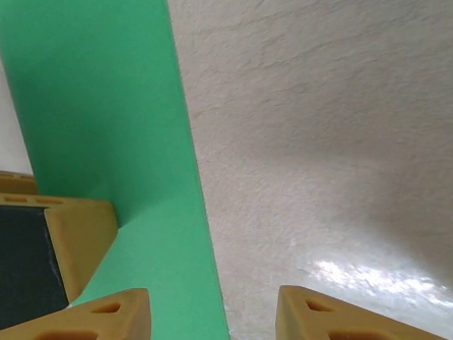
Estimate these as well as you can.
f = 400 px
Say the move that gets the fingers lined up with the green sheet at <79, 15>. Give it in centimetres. Left 5.6 centimeters, up 5.2 centimeters.
